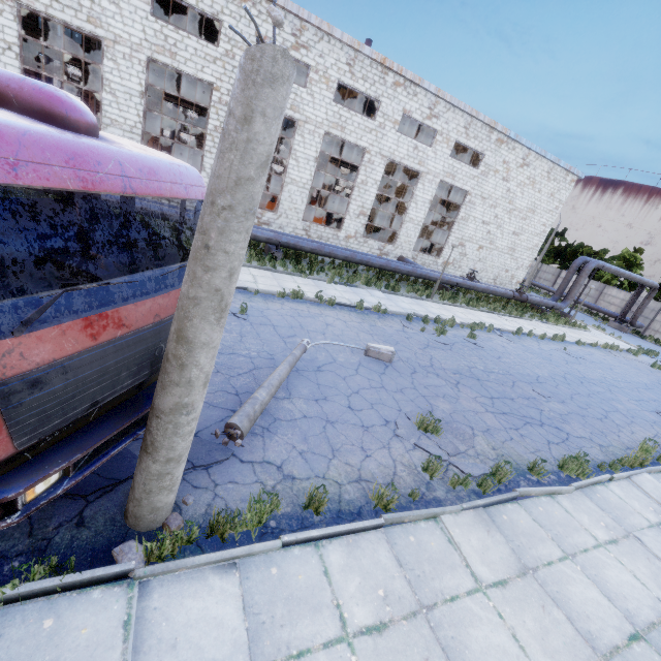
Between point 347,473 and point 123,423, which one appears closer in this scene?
point 123,423

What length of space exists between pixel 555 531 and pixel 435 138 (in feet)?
74.7

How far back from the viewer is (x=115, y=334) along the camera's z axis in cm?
285

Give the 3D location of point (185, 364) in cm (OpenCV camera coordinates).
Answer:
(-130, 30, 297)

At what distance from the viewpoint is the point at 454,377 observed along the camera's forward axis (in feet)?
33.5

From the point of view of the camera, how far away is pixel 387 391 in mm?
8156

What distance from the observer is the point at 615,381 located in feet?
50.5

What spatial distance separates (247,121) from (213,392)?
194 inches

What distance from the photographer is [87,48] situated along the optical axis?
26.6 meters

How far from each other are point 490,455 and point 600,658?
131 inches

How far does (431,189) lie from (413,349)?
16.4 m

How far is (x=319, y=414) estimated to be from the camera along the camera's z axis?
21.4 feet

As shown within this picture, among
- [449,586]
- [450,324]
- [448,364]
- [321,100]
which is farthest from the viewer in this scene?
[321,100]

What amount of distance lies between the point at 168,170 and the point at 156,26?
56.7ft

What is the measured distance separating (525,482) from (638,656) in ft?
8.69

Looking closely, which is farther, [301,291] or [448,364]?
[301,291]

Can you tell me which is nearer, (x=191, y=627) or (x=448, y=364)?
(x=191, y=627)

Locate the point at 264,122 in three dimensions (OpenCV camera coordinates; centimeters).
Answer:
(-47, -148, 235)

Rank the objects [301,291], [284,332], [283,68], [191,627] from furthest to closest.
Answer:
[301,291] > [284,332] > [191,627] > [283,68]

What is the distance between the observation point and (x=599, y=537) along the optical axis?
5758 mm

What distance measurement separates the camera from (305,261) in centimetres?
1881

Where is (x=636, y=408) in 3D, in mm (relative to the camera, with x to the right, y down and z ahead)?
(11843, 3016, 12781)

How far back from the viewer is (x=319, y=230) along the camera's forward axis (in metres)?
21.6
